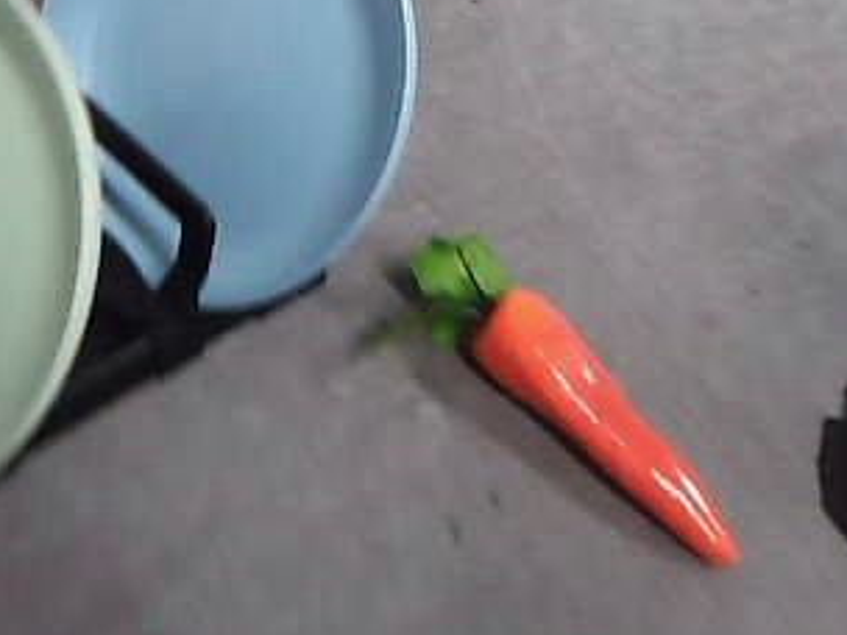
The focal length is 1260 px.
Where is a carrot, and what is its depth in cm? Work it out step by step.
Position in the image: (519, 338)
Endpoints: (414, 266), (700, 478)
Apparent size = √((700 − 414)² + (478 − 266)²) = 356 px
Real size ≈ 15.3 cm
Depth = focal length × real size ÷ apparent size = 1260 × 15.3 ÷ 356 = 54.2 cm
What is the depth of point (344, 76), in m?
0.52
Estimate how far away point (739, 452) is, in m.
0.57
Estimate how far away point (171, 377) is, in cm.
54.4
